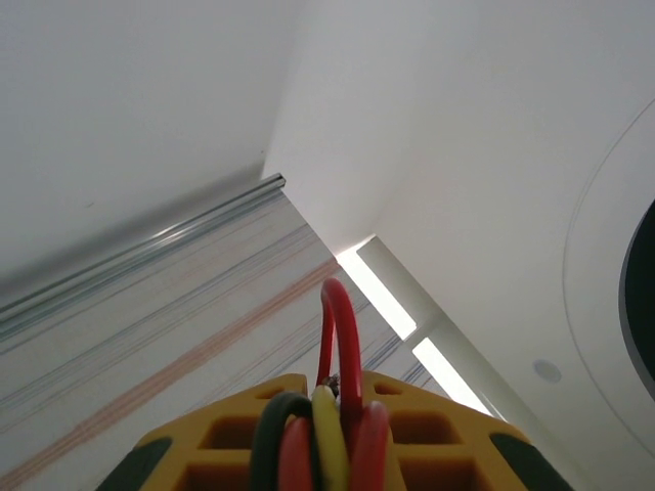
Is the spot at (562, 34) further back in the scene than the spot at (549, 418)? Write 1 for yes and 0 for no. 0
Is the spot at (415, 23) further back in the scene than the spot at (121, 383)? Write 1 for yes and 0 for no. 1
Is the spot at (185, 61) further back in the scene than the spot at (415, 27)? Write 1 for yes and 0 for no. 0
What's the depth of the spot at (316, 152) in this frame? Along the camera's viewing axis, the spot at (316, 152) is 118.4 cm out.
